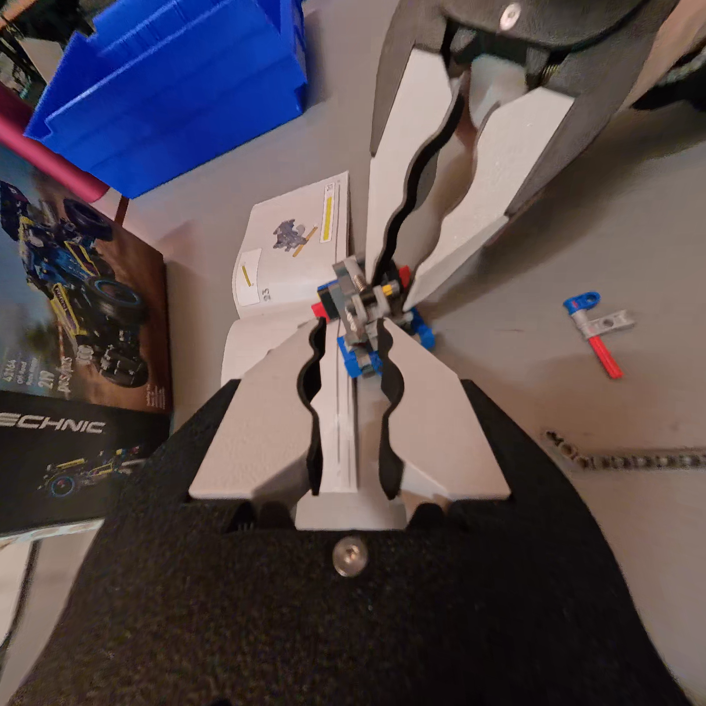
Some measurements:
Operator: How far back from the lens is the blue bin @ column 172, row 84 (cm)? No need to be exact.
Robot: Around 28 cm.
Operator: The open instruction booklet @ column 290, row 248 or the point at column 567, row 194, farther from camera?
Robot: The open instruction booklet @ column 290, row 248, it's more distant.
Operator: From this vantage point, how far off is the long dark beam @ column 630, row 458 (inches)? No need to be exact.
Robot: It's about 5 in away.
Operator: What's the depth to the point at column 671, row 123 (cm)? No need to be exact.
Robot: 19 cm from the camera.
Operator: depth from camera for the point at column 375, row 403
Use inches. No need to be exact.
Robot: It's about 8 in away.
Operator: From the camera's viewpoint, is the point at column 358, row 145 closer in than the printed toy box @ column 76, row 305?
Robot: nope
